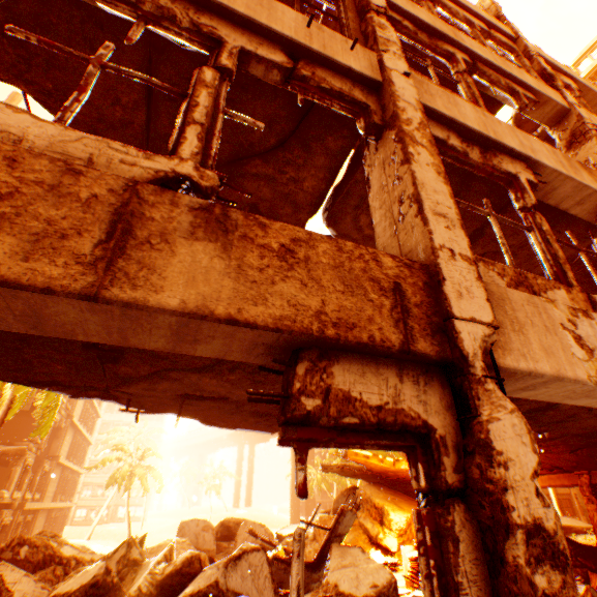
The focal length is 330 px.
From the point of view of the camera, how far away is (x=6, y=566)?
18.1 feet

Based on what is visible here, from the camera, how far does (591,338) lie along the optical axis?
2530 mm

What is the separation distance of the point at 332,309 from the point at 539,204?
5.13 meters

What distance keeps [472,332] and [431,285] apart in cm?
38

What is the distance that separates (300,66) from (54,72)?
2708mm

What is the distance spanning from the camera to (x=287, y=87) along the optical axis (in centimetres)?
344

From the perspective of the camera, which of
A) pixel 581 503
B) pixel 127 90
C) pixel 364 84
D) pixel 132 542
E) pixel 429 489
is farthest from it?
pixel 581 503

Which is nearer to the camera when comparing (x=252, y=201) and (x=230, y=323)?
(x=230, y=323)

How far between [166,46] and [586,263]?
5.15 m

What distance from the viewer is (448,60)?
18.1 ft

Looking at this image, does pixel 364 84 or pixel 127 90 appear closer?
pixel 364 84

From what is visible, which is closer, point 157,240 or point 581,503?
point 157,240

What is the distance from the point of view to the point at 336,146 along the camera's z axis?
14.2 feet

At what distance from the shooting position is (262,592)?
5.00 metres

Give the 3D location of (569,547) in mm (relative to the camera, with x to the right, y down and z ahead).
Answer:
(6276, 5769, 7472)

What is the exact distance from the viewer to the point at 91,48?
11.3 ft

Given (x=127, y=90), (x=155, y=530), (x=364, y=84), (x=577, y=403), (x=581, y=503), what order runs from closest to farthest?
1. (x=577, y=403)
2. (x=364, y=84)
3. (x=127, y=90)
4. (x=581, y=503)
5. (x=155, y=530)

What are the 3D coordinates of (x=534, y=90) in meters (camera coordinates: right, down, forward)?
(4.55, -4.01, 6.21)

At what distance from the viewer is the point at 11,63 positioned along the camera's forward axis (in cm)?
358

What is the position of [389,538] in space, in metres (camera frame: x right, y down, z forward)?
(3.34, 8.77, 12.02)

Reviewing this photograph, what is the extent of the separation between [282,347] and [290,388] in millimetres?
227

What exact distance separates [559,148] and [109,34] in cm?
794

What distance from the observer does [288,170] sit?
464cm
